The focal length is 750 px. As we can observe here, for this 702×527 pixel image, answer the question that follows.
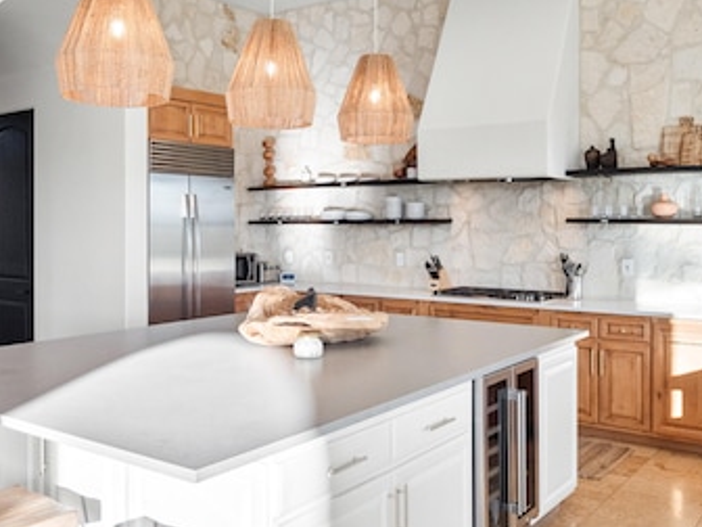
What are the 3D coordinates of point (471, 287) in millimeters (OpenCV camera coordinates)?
(974, 188, 6130)

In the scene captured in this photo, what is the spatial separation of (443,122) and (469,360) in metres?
3.10

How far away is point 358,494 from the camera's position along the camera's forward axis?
2.26 meters

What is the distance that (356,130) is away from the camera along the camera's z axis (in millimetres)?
3511

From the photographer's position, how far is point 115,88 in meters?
2.47

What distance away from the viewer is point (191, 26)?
21.4 ft

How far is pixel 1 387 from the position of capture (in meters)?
2.34

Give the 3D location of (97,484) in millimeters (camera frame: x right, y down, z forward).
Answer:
(-807, 697, 2388)

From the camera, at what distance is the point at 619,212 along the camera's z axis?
549cm

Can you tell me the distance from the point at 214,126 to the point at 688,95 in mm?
3477

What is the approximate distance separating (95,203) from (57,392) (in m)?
3.32

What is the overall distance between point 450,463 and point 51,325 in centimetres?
405

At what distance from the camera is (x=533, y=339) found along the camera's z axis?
3.39m

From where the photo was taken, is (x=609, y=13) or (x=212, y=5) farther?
(x=212, y=5)

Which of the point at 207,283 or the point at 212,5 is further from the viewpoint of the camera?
the point at 212,5

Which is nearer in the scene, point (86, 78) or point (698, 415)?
point (86, 78)

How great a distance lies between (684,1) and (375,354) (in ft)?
12.6

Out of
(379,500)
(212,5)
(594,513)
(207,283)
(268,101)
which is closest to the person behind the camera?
(379,500)

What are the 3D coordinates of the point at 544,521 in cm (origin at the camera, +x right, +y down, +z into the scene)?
(93, 124, 370)

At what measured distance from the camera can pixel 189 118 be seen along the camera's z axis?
5590 millimetres

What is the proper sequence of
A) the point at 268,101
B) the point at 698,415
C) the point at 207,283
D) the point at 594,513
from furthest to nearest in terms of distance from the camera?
the point at 207,283 → the point at 698,415 → the point at 594,513 → the point at 268,101

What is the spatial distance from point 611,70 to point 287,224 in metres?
3.22

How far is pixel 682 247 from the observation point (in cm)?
528
